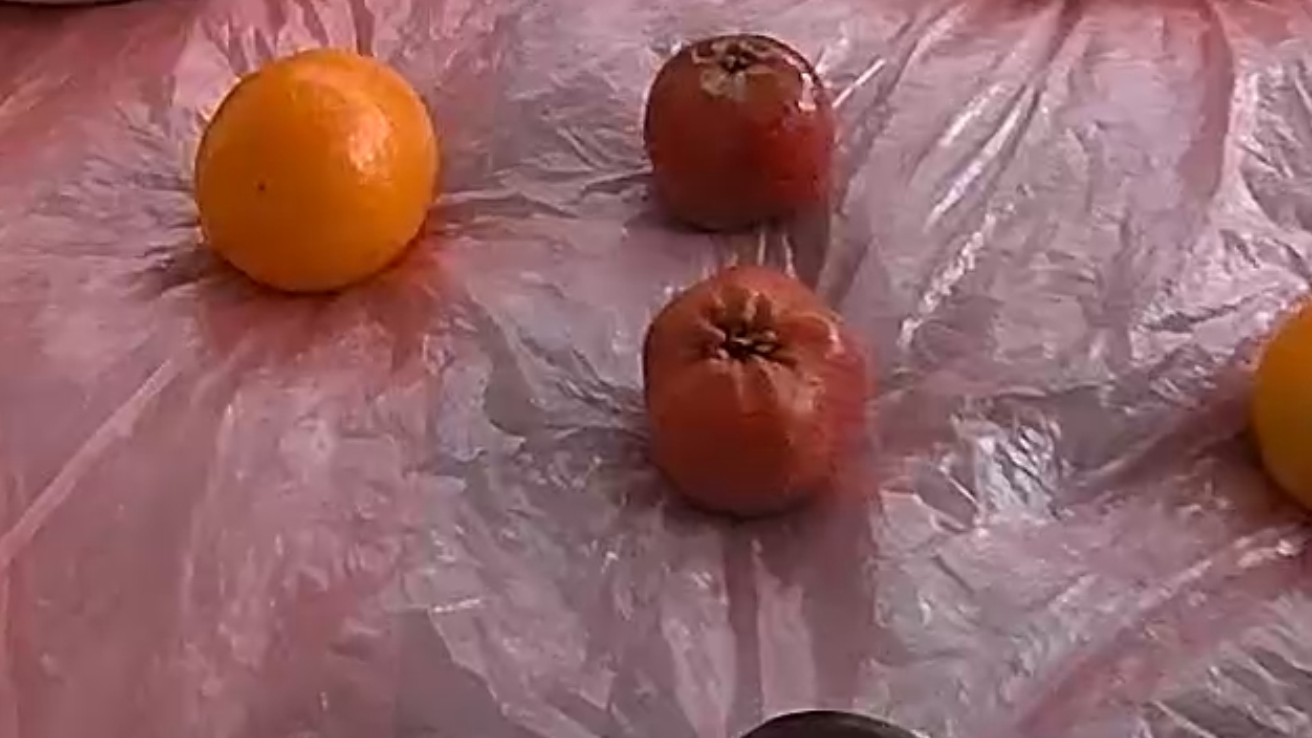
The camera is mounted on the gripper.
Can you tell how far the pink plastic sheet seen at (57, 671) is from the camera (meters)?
It's 0.141 meters away.
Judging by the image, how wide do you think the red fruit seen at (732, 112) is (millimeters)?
About 31 millimeters, judging by the image.
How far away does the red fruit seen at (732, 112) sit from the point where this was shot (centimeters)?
Roughly 19.8 centimeters.
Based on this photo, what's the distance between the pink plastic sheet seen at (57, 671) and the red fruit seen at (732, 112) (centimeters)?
Roughly 13.0 centimeters in a straight line.
